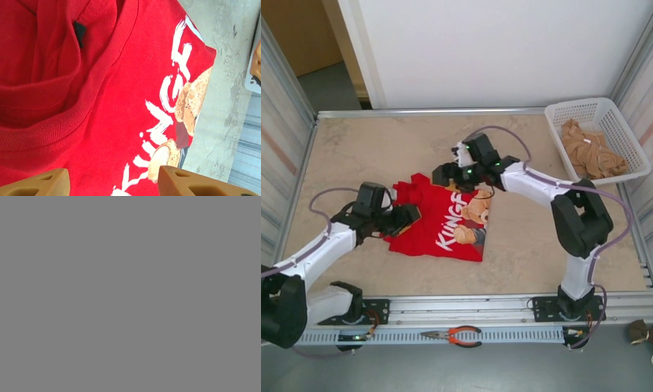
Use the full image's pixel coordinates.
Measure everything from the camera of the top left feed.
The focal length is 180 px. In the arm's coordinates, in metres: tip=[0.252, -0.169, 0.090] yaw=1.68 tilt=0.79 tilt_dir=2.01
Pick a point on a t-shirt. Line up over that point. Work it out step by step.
T-shirt: pixel (117, 90)
Spot straight below the gripper: (58, 141)
Offset right in the image ≈ 0.056 m
Offset up in the image ≈ 0.034 m
Image right, in the arm's axes = (cos(yaw), sin(yaw)) = (cos(1.68), sin(1.68)) = (-0.109, 0.994)
Image up, in the arm's axes = (-sin(yaw), cos(yaw)) = (-0.994, -0.109)
Move = offset right × image right + offset up × image up = 0.056 × (-0.109, 0.994) + 0.034 × (-0.994, -0.109) = (-0.040, 0.052) m
New position = tip + move = (0.252, -0.169) + (-0.040, 0.052) = (0.212, -0.117) m
Distance to move = √((-0.040)² + 0.052²) = 0.066 m
Lined up to begin with (within 0.02 m)? 0.066 ≥ 0.02, so no
